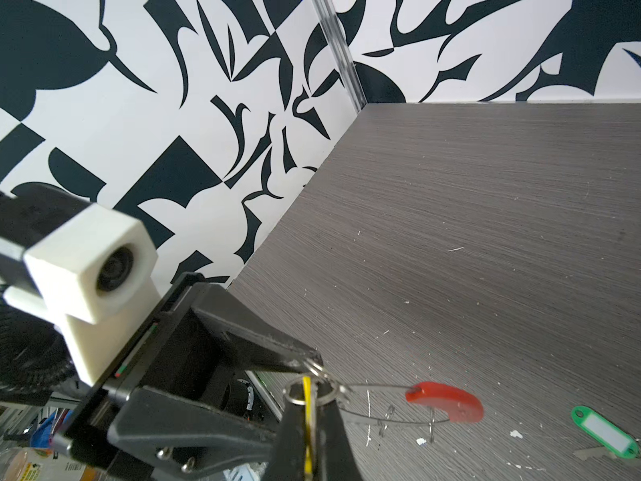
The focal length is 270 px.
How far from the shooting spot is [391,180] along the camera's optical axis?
2.006 ft

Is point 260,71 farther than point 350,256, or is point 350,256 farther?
point 260,71

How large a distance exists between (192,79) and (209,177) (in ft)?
0.631

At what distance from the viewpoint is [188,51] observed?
53.8 cm

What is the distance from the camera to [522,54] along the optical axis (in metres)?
0.529

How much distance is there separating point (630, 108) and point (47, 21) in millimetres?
925

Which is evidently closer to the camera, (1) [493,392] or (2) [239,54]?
(1) [493,392]

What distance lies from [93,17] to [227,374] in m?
0.592

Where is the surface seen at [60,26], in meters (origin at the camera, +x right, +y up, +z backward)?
(-0.413, 0.319, -0.414)

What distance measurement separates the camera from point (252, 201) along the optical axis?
2.426 ft

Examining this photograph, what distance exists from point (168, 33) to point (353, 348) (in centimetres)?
64.6

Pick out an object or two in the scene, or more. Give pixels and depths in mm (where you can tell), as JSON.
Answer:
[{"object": "red key", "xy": [447, 402]}, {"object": "green key", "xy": [604, 433], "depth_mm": 283}, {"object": "grey holed keyring", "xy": [376, 387]}]

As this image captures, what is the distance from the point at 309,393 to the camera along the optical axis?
3.33 inches

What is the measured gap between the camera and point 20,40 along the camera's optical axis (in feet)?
1.280

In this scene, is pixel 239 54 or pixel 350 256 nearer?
pixel 350 256

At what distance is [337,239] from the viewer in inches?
23.42

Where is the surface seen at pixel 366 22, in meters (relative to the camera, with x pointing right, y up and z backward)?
(0.112, 0.500, -0.672)

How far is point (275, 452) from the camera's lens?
0.064 m
